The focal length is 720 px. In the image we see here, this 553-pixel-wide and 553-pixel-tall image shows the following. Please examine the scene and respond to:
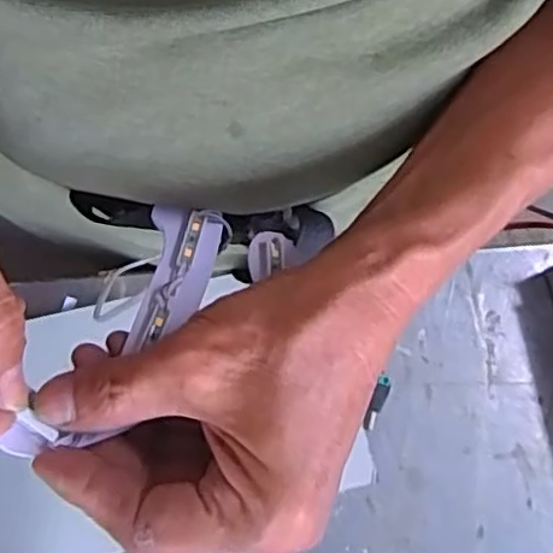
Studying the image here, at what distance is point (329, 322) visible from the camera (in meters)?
0.244

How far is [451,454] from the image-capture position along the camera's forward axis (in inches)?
18.65

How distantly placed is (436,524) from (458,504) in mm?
18

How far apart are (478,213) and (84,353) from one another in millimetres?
156

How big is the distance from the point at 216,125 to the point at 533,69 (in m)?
0.132

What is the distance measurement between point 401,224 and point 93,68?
0.414 feet

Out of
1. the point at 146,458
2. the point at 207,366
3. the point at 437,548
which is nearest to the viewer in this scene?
the point at 207,366

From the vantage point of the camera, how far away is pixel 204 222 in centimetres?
30.7

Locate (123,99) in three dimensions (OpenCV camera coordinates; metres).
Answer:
(-0.058, -0.067, 0.259)

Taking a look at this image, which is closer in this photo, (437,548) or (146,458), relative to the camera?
(146,458)

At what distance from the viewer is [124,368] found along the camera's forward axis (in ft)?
0.832

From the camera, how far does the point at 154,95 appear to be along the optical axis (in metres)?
0.256

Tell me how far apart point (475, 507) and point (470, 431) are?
4.2 cm

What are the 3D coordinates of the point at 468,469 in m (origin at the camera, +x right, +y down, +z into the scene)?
(0.112, 0.110, 0.473)

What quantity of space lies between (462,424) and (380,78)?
27.5 cm

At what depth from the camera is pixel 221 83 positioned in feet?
0.828

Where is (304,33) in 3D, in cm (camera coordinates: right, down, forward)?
(1.0, -8.6, 24.5)

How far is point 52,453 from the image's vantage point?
0.858ft

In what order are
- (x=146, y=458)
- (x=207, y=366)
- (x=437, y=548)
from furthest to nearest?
(x=437, y=548), (x=146, y=458), (x=207, y=366)

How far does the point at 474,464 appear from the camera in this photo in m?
0.473

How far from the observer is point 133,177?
291mm

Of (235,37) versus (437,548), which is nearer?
(235,37)

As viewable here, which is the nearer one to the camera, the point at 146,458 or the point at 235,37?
the point at 235,37
